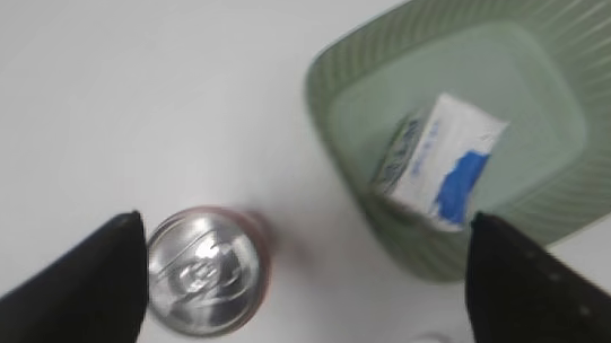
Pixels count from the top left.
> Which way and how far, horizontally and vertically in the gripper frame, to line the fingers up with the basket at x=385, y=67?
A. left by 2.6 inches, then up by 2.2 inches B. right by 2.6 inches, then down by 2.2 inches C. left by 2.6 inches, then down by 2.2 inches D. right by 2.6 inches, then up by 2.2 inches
B. right by 2.6 inches, then down by 2.2 inches
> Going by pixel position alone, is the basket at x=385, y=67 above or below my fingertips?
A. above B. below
A. above
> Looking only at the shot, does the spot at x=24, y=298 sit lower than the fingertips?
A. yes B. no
A. yes
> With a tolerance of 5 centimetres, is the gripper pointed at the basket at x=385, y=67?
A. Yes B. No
B. No
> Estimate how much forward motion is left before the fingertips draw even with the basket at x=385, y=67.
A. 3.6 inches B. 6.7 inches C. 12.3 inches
C. 12.3 inches
